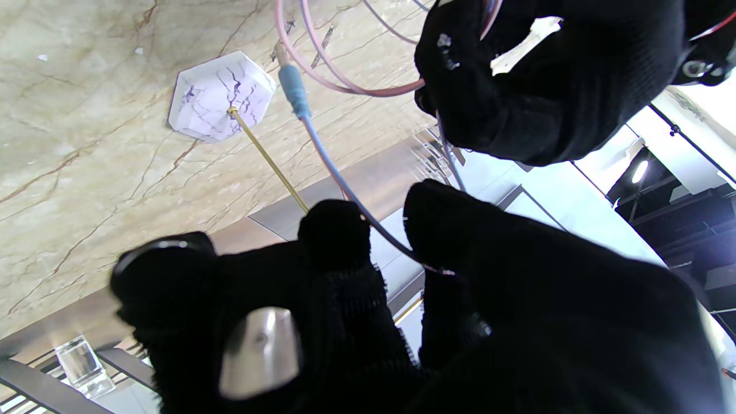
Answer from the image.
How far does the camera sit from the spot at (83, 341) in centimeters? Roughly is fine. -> 42 centimetres
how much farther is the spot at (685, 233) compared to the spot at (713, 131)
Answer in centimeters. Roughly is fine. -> 178 centimetres
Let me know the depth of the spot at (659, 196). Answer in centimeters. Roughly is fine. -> 395 centimetres
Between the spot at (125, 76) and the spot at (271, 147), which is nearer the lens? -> the spot at (125, 76)
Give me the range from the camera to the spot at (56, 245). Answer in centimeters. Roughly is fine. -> 31 centimetres
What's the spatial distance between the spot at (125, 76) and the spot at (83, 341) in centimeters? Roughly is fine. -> 40 centimetres
